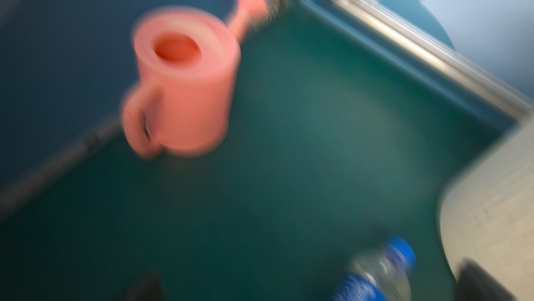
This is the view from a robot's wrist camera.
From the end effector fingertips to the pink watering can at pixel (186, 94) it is 21.2 centimetres.
